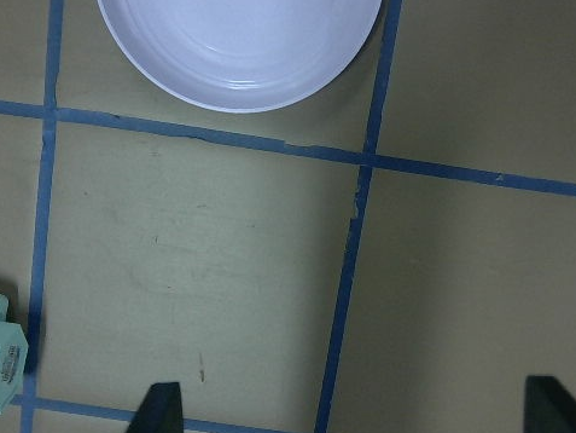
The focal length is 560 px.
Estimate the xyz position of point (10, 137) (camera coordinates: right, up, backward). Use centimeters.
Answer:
(-21.1, 6.0, -43.0)

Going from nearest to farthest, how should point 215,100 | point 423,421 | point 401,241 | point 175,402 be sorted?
point 175,402, point 215,100, point 401,241, point 423,421

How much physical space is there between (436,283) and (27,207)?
326 millimetres

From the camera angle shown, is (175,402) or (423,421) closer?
(175,402)

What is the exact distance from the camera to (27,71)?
0.419 metres

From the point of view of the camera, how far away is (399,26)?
40.2 centimetres

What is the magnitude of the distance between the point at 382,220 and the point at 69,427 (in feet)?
1.025

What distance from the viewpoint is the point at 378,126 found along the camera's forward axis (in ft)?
1.375

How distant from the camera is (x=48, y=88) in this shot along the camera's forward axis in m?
0.421

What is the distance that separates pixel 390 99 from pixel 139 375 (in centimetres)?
30.0

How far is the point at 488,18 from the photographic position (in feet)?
1.308

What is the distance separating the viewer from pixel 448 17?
1.311 feet

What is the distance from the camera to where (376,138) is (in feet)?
1.382

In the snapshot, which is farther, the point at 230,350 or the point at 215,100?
the point at 230,350

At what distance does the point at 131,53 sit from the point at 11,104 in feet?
0.356

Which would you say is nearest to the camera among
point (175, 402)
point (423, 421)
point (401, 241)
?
point (175, 402)

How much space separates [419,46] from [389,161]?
0.088 metres

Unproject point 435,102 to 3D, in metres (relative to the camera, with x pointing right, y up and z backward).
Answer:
(0.110, 0.086, -0.414)

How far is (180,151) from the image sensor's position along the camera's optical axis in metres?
0.428

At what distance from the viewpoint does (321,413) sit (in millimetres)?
472

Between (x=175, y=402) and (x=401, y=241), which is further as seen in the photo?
(x=401, y=241)

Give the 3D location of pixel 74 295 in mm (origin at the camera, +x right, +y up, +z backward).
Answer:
(-171, -63, -457)

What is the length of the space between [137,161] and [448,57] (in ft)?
0.811
